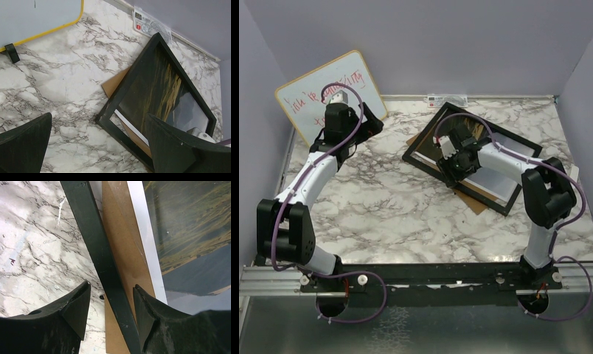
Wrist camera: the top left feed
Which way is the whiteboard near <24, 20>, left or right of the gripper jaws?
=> Going by the photo, left.
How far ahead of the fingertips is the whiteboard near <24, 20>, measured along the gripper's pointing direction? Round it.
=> Roughly 0.17 m.
